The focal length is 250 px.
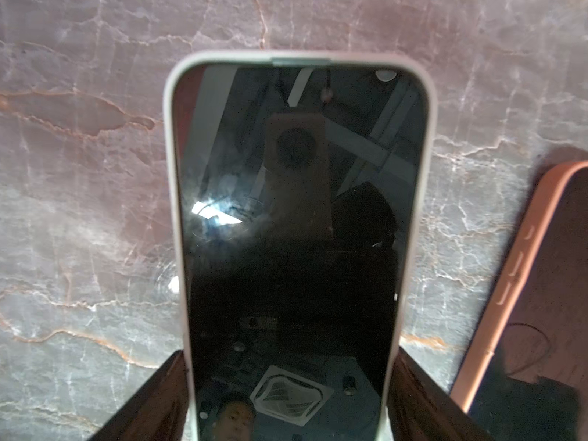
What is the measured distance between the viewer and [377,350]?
8.4 cm

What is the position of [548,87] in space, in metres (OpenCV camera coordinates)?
(0.118, -0.058, 0.117)

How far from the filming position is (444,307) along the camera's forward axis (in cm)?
12.6

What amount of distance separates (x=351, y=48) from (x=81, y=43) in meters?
0.121

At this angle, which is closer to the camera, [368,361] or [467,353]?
[368,361]

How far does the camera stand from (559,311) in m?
0.122

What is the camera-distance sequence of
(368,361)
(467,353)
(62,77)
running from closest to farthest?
(368,361), (62,77), (467,353)

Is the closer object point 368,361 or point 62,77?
point 368,361

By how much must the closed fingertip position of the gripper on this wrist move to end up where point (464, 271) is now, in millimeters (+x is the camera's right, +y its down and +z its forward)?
(87, -26, 29)

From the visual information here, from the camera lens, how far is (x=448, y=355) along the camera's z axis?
12.9 centimetres

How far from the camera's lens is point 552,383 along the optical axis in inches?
4.98

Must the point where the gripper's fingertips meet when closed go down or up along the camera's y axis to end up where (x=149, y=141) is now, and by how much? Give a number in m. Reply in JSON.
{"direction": "up", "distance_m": 0.084}

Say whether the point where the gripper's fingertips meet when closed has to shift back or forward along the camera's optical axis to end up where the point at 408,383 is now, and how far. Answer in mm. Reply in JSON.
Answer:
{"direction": "back", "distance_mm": 19}

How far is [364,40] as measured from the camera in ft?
0.366

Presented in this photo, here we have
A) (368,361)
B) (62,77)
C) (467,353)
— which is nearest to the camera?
(368,361)

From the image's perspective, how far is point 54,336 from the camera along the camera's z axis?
119 millimetres

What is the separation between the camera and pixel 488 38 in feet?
0.374

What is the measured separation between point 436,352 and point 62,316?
188mm

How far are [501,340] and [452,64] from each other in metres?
0.125

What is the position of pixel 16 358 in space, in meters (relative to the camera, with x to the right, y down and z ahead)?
(-0.139, 0.065, 0.120)

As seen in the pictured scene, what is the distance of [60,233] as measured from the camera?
0.376 ft

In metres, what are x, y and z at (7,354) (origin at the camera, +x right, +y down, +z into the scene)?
(-0.143, 0.063, 0.119)

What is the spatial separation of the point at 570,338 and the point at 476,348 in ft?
0.140

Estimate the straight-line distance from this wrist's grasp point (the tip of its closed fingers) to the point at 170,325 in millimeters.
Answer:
64

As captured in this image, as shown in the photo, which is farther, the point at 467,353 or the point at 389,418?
the point at 467,353

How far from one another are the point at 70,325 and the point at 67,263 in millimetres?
29
